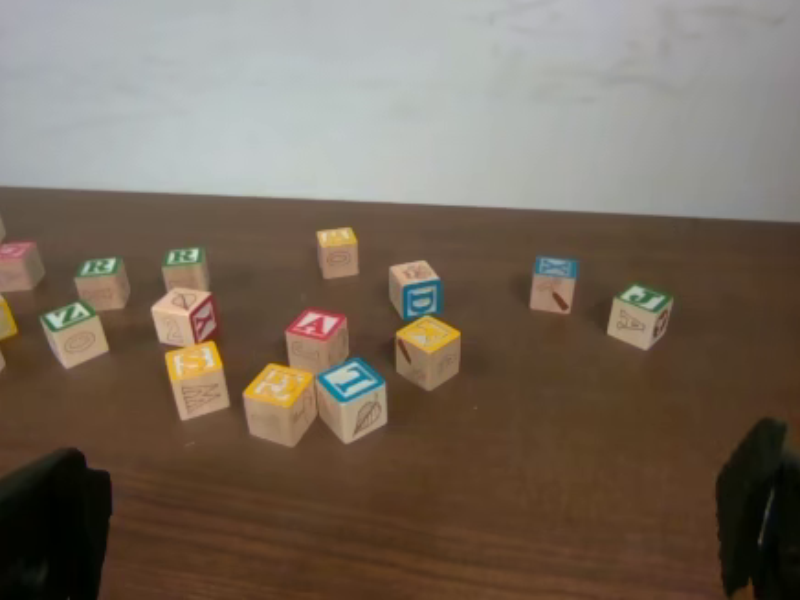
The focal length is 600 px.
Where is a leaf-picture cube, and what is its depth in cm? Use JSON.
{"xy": [349, 386], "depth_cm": 33.6}
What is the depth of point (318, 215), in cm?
62.4
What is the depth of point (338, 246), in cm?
49.8
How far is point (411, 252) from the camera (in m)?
0.55
